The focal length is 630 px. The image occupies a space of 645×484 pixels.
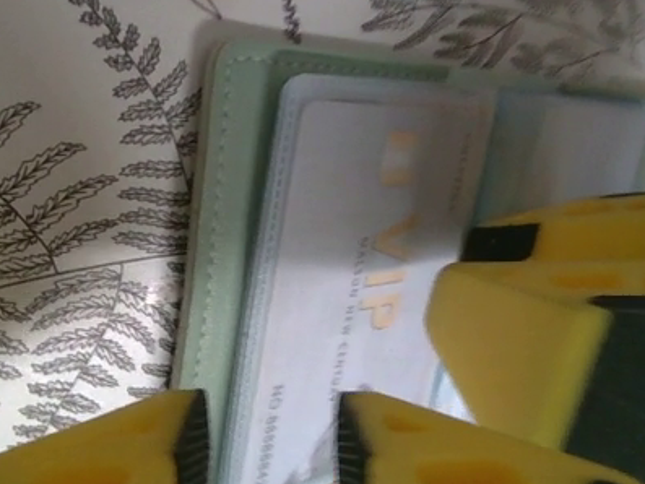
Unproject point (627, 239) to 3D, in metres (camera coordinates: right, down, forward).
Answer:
(0.066, -0.001, 0.143)

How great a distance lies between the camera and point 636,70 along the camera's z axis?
19.1 centimetres

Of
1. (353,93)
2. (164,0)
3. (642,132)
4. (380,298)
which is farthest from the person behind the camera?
(642,132)

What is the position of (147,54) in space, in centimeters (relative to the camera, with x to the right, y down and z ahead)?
(-2.8, -3.0, 9.9)

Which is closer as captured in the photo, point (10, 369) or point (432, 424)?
point (432, 424)

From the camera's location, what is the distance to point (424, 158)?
0.445ft

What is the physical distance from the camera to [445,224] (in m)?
0.147

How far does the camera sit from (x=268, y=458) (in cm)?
13.8

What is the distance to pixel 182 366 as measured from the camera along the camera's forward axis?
0.120 metres

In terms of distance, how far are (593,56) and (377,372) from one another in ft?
0.343

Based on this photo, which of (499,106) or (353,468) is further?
(499,106)

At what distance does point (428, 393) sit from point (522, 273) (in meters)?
0.060

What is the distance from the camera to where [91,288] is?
0.108 metres

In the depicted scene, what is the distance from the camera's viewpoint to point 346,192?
125 millimetres

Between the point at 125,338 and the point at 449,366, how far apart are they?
61 millimetres

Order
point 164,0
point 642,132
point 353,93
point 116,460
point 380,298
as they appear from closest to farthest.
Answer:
1. point 116,460
2. point 164,0
3. point 353,93
4. point 380,298
5. point 642,132

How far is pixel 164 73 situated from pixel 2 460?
0.062m

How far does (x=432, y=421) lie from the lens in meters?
0.082

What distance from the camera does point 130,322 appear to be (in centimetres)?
11.5

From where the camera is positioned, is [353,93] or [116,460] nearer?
[116,460]

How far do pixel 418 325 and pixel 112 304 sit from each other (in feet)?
0.243

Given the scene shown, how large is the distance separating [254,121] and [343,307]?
0.151 ft

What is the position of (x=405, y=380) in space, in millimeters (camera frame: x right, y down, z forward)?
(20, 33, 158)
